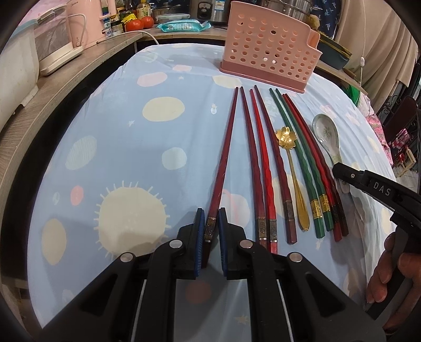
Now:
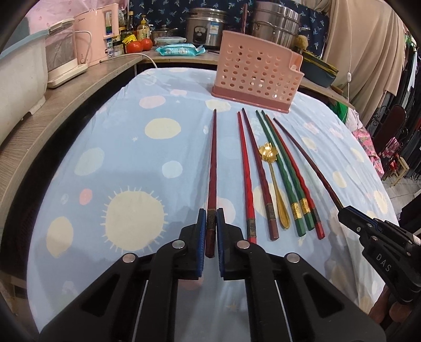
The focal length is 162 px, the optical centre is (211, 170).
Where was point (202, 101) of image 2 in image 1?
[209, 76]
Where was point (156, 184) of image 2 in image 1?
[155, 177]
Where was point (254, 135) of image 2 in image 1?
[270, 116]
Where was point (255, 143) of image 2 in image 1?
[270, 125]
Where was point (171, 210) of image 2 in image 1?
[174, 209]
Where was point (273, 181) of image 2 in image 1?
[292, 172]
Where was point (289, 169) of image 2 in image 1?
[308, 158]
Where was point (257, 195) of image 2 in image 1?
[274, 190]
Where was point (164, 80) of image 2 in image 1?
[165, 56]
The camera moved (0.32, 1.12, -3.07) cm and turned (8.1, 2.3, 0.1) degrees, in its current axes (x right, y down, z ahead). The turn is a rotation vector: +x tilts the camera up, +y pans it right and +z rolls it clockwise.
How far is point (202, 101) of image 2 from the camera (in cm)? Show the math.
In image 1: (209, 76)
Lens distortion: too large to triangulate
Depth by eye: about 28.7 cm
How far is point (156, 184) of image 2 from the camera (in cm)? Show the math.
In image 1: (155, 177)
Lens distortion: small
Without the rotation = (155, 177) rotated by (-8.1, -2.3, -0.1) degrees = (147, 201)
Shift in y = 201 - 184 = 17 px
Pixels from centre = 201 - 170 = 31 px
Depth = (focal length * move down - pixels from centre * move ahead) / shift = (162 * 1.12 - 31 * (-3.07)) / 17 = (181.44 - (-95.17)) / 17 = 276.61 / 17 = 16.3 cm
